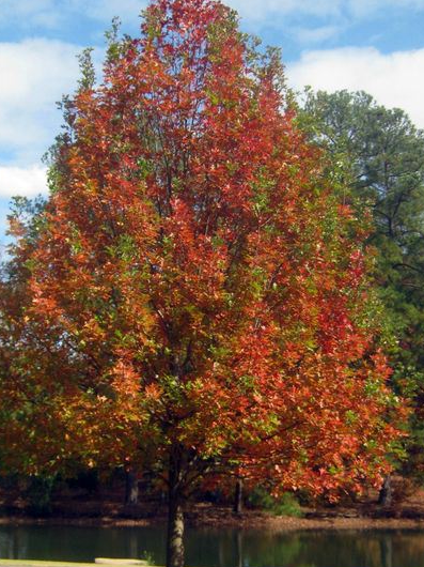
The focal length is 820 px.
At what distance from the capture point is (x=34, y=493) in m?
47.5

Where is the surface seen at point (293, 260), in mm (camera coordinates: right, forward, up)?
(1443, 14509, 408)

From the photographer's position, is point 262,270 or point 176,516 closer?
point 262,270

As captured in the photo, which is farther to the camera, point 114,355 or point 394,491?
point 394,491

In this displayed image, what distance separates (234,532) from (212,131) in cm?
3016

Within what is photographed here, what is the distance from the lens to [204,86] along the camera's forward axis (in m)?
15.3

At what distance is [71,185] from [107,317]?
285 centimetres

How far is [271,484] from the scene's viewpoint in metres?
14.5

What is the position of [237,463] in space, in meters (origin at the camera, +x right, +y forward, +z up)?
(0.45, 14.46, -3.19)

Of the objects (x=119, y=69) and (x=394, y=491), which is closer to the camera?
(x=119, y=69)

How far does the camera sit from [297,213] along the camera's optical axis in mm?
14740

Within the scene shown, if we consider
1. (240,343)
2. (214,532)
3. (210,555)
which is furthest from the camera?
(214,532)

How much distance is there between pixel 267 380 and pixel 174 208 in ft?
10.7

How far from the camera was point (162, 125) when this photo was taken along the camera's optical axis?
15361 millimetres

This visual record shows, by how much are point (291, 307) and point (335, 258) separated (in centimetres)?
160

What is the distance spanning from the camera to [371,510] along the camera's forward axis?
1761 inches

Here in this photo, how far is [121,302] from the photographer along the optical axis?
1316 centimetres

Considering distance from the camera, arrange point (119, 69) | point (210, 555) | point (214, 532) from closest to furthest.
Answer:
point (119, 69)
point (210, 555)
point (214, 532)

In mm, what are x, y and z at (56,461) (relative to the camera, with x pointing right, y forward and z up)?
(-2796, 14598, -3188)

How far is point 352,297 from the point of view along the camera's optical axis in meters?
15.4

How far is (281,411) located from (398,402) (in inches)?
115

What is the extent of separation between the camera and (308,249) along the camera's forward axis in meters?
14.2

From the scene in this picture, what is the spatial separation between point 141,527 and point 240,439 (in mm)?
31062
